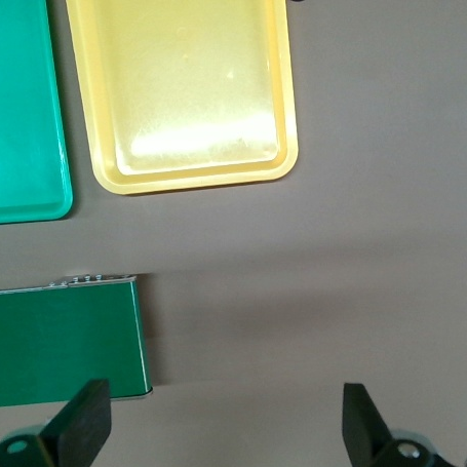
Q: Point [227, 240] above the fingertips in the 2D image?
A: Yes.
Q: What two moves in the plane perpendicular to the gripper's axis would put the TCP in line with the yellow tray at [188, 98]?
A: Left by 7.5 cm and up by 21.4 cm.
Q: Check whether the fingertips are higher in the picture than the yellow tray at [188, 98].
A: No.
